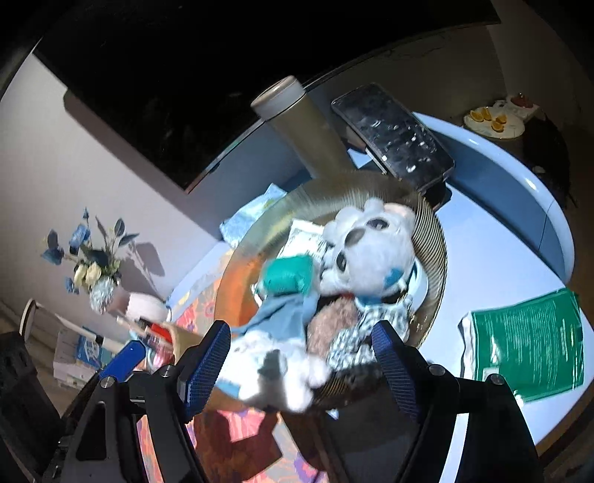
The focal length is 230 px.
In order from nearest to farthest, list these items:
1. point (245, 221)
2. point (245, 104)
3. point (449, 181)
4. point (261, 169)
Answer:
point (449, 181)
point (245, 104)
point (245, 221)
point (261, 169)

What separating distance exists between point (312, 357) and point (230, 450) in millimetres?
214

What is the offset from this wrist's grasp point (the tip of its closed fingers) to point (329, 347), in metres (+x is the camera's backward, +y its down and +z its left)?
(-0.056, 0.037, -0.024)

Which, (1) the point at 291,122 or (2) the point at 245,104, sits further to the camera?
(2) the point at 245,104

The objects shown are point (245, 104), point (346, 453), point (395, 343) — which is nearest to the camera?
point (395, 343)

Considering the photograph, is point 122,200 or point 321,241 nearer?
point 321,241

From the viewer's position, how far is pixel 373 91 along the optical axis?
9.15 inches

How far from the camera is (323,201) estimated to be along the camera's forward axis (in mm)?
322

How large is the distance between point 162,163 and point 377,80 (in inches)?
18.35

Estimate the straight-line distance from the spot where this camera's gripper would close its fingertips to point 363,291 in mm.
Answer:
70

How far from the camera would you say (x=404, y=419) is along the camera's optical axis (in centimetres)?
15.7

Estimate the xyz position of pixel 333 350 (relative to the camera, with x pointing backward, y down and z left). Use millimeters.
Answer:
(-180, 74, -28)

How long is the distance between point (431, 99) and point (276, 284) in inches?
23.67

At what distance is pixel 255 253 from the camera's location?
1.157ft

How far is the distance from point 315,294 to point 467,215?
204 millimetres

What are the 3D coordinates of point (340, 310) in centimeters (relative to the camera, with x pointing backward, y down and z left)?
(-19.7, 4.2, -3.6)

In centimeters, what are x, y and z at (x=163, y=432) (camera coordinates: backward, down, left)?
(-4.1, 4.7, 3.7)

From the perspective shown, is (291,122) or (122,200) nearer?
(291,122)

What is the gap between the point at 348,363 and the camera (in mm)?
167

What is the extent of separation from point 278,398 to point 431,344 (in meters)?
0.15

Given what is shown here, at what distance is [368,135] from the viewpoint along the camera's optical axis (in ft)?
0.77

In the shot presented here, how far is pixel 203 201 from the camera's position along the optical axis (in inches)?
19.15

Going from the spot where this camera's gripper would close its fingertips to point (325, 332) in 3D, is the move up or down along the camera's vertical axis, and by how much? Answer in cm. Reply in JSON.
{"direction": "down", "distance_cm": 2.4}

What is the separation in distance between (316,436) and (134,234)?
1.864ft

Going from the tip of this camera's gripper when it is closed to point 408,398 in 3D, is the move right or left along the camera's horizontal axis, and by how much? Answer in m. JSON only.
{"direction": "right", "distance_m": 0.038}

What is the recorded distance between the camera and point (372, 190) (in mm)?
259

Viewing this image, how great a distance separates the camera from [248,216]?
373 millimetres
